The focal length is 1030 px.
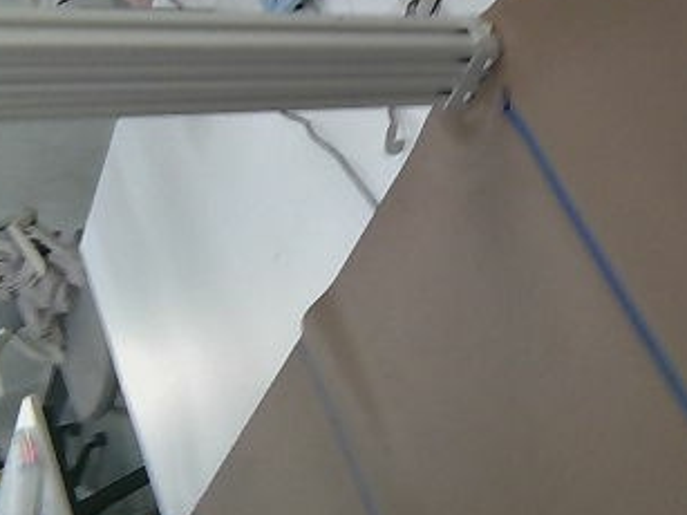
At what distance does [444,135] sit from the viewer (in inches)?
29.82

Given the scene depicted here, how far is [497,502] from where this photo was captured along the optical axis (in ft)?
2.362

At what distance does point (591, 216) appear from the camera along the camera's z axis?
631 mm

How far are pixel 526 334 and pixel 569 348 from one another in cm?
4.0

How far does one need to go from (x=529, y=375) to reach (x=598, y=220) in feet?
0.401

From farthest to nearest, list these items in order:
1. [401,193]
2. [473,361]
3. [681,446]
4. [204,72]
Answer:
1. [401,193]
2. [473,361]
3. [204,72]
4. [681,446]

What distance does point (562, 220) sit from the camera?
2.144ft

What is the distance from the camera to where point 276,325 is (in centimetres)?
114.9

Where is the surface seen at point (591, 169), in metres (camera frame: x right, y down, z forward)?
(0.154, -0.055, 0.631)

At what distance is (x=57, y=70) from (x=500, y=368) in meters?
0.344

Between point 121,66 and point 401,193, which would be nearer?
point 121,66

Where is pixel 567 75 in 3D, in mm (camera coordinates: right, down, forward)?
(142, -116, 648)

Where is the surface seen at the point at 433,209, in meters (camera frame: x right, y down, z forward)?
(0.067, -0.036, 0.768)

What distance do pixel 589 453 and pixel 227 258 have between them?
685 mm

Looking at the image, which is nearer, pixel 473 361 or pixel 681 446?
pixel 681 446

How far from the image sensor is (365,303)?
84.7cm

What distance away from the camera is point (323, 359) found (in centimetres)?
90.6

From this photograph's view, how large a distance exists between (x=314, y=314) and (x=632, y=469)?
0.370m

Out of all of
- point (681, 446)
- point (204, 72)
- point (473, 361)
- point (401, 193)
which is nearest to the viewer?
point (681, 446)

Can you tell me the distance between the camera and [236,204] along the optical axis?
1.231m

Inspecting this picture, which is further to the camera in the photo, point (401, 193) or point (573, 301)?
point (401, 193)

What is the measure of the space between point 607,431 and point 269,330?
588mm

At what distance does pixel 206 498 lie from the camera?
3.621 ft
